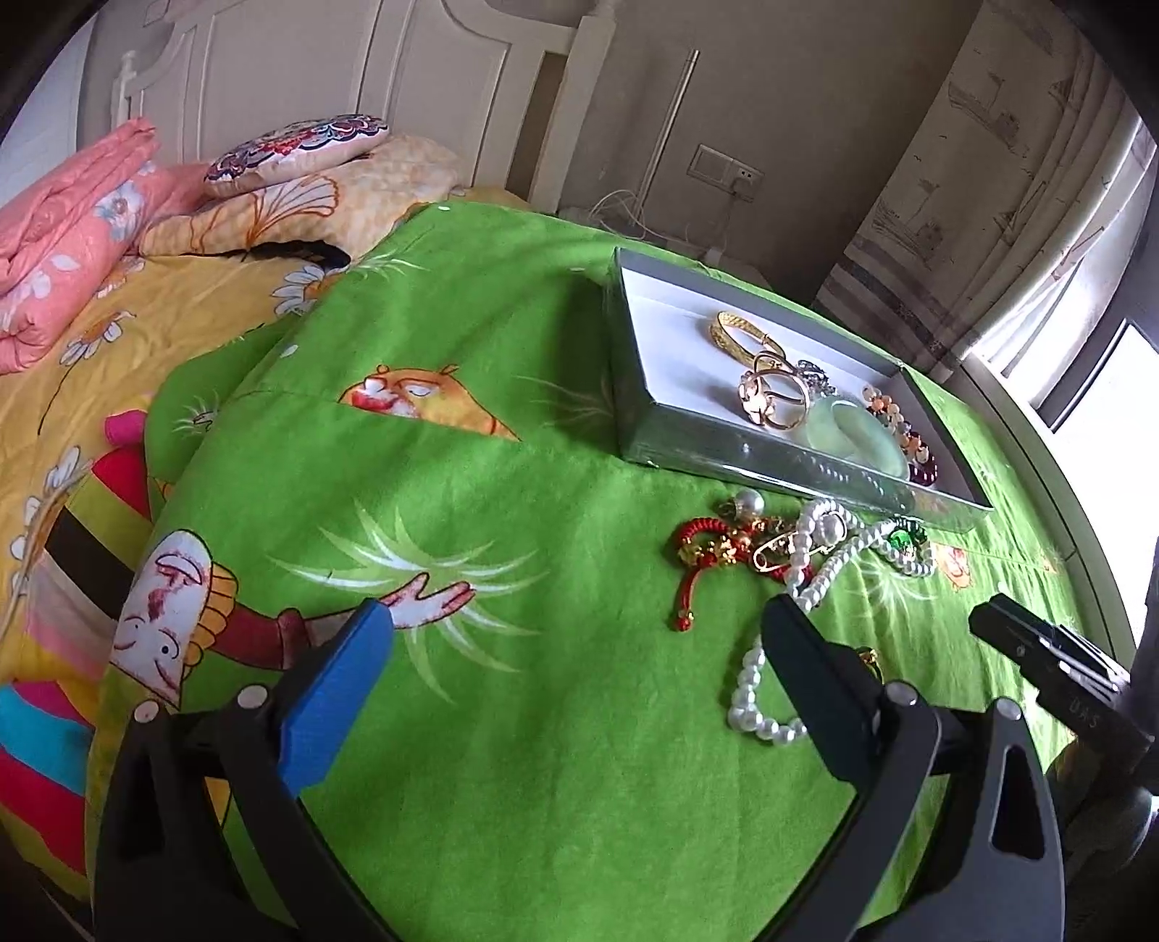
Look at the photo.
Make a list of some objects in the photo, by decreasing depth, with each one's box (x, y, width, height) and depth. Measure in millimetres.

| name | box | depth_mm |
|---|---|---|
| white wall socket | [687, 143, 77, 58] | 811 |
| patterned pillow | [139, 135, 321, 127] | 510 |
| gold bracelet | [709, 312, 83, 58] | 271 |
| brown beaded bracelet | [863, 385, 75, 101] | 263 |
| green jade bangle | [795, 396, 113, 84] | 218 |
| white pearl necklace | [727, 499, 208, 246] | 168 |
| gray jewelry box | [605, 247, 387, 285] | 161 |

